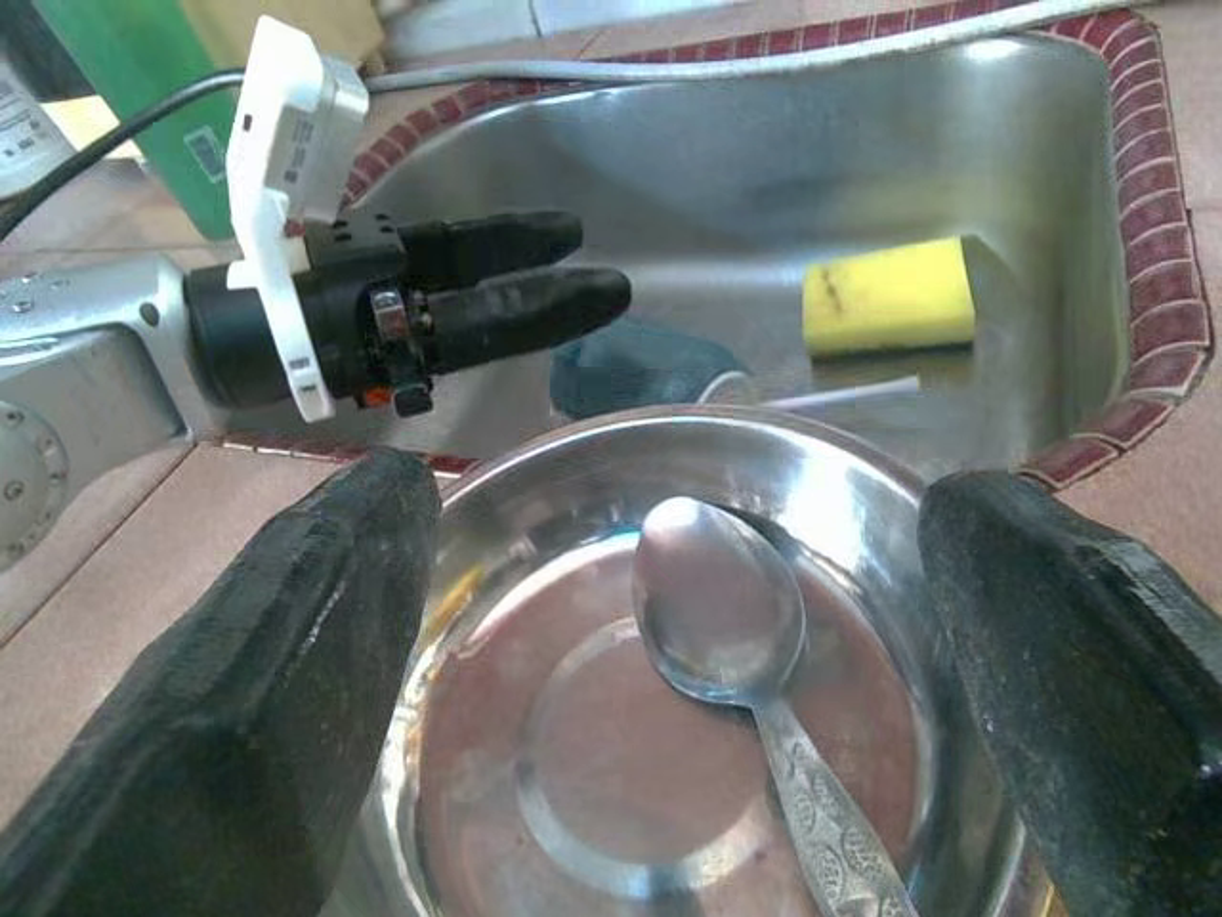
3 inches of clearance, enough for the yellow sponge at (898, 297)? Answer: no
